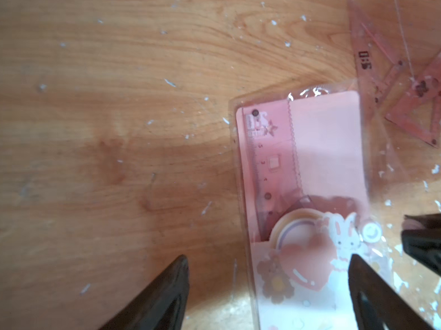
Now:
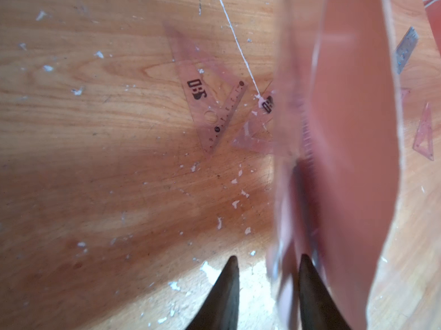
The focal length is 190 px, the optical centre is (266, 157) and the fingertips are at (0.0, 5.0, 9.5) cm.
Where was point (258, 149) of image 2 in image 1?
[406, 128]
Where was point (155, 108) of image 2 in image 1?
[333, 69]
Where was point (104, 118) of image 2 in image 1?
[300, 68]
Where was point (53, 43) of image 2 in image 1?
[278, 4]
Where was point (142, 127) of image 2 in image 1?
[322, 83]
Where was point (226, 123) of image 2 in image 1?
[384, 97]
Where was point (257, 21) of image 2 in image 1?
[420, 7]
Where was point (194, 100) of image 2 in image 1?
[362, 69]
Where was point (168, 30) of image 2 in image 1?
[350, 5]
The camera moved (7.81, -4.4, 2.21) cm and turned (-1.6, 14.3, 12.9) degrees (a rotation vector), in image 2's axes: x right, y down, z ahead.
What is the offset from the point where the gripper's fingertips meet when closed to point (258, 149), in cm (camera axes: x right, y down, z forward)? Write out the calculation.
Same point in image 1: (406, 128)
Lens distortion: small
Corrected for the turn = (406, 128) rotated by (1.6, -14.3, -12.9) degrees = (335, 105)
Disparity in x = 335 - 258 = 77 px
Pixels from centre = 335 - 266 = 69 px
Depth = (focal length × move right - pixels from centre × move ahead) / disparity = (190 × 7.81 - 69 × 2.21) / 77 = (1483.9 - 152.49) / 77 = 1331.41 / 77 = 17.3 cm
Right of the camera = (x - centre x) × depth / focal length = (258 - 266) × 17.3 / 190 = -0.7 cm
Down from the camera = (y - centre y) × depth / focal length = (149 - 157) × 17.3 / 190 = -0.7 cm
From the fingertips = (right, down, depth) - fingertips = (-0.7, -0.7, 17.3) - (0.0, 5.0, 9.5) = (-0.7, -5.7, 7.8) cm
Between the fingers? no
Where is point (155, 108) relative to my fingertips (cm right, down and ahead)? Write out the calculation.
Same point in image 1: (333, 69)
Lens distortion: small
Corrected for the turn = (333, 69) rotated by (1.6, -14.3, -12.9) degrees = (263, 59)
Disparity in x = 263 - 155 = 108 px
Pixels from centre = 263 - 266 = -3 px
Depth = (focal length × move right - pixels from centre × move ahead) / disparity = (190 × 7.81 - (-3) × 2.21) / 108 = (1483.9 - (-6.63)) / 108 = 1490.53 / 108 = 13.8 cm
Right of the camera ≈ -8.1 cm
Down from the camera ≈ -3.4 cm
From the fingertips = (right, down, depth) - fingertips = (-8.1, -3.4, 13.8) - (0.0, 5.0, 9.5) = (-8.1, -8.4, 4.3) cm
Between the fingers? no
